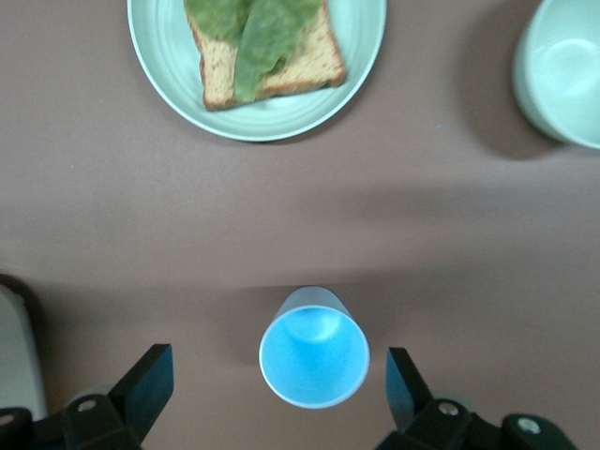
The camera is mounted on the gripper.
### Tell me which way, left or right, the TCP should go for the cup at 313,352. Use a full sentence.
The side of the gripper that the cup at 313,352 is on is the right.

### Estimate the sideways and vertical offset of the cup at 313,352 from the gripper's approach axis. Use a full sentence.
To line the gripper up with the cup at 313,352 in its own frame, it should move 20 millimetres right and 63 millimetres down.

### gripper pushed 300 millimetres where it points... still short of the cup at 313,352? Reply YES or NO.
NO

